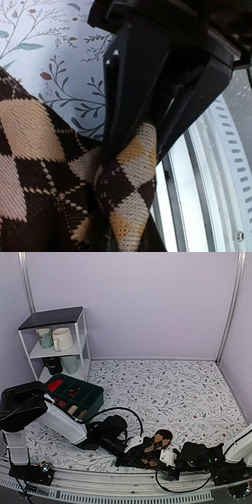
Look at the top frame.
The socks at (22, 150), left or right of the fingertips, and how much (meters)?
Roughly 0.059 meters to the left for the socks at (22, 150).
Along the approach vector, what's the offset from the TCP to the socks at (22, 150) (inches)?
Around 0.5 inches to go.
